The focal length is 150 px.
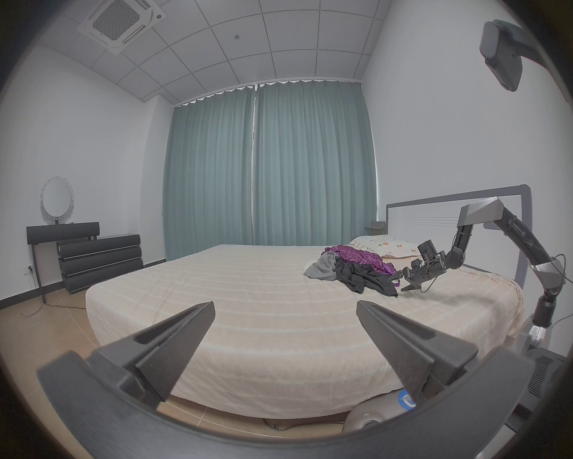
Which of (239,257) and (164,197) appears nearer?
(239,257)

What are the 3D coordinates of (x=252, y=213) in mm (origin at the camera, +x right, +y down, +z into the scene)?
(-449, -208, 2034)

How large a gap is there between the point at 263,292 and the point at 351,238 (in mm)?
1666

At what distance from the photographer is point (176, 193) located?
212.5cm

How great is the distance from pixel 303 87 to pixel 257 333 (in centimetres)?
286.7

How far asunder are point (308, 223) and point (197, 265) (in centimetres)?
140.7

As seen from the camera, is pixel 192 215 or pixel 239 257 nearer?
pixel 239 257

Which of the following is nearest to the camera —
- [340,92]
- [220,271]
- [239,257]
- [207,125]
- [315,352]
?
[315,352]

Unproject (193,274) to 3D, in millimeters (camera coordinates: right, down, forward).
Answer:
(-503, 244, 752)

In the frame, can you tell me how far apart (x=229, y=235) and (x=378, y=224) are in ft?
6.427

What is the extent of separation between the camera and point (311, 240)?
6.515 feet

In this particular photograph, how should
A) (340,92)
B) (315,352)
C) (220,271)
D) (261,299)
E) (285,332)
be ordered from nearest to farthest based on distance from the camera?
(315,352) → (285,332) → (261,299) → (220,271) → (340,92)

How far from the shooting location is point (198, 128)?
203.0 cm

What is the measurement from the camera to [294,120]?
189.2 cm

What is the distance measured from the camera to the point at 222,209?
2.066 metres

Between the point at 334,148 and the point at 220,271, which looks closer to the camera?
the point at 220,271

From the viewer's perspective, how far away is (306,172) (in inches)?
76.06

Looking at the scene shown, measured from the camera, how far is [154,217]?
2.016 m

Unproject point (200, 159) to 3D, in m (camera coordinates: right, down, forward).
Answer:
(-1.298, -1.060, 2.054)

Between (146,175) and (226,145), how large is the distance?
1.353 metres

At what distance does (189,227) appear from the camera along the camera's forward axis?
2.137m

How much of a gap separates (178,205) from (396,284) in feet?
9.022

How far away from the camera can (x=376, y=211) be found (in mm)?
1892
